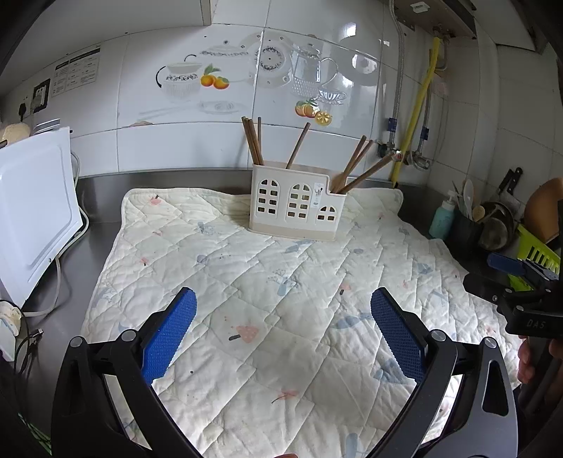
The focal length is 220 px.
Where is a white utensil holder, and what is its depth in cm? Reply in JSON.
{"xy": [292, 204], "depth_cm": 42.7}
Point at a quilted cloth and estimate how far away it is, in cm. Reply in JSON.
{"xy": [282, 363], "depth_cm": 20.6}
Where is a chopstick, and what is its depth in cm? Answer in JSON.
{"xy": [387, 158], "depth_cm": 34.5}
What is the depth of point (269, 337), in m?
0.235
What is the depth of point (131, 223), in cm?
40.7
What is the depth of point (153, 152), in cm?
41.3
